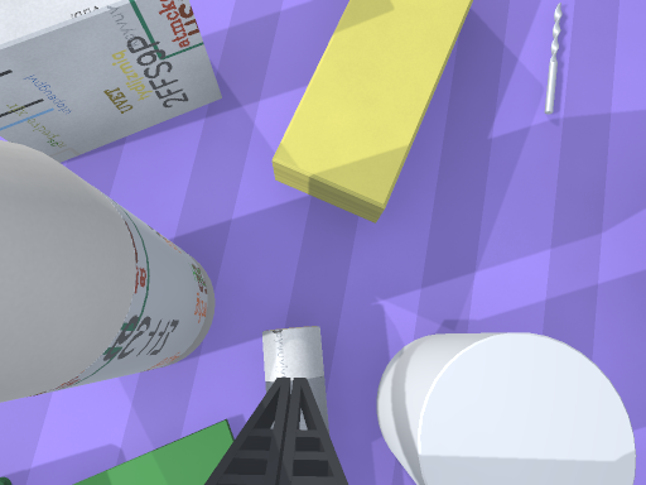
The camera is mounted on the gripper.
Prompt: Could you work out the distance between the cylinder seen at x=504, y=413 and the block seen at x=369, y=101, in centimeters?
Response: 11.5 centimeters.

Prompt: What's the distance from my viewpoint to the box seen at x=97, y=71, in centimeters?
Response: 15.3 centimeters.

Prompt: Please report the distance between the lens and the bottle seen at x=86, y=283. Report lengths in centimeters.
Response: 7.9 centimeters.

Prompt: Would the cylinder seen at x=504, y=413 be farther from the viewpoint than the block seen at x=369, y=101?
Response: No.

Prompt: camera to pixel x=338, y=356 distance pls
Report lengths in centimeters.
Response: 18.3 centimeters.

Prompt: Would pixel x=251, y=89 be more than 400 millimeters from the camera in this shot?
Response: No.

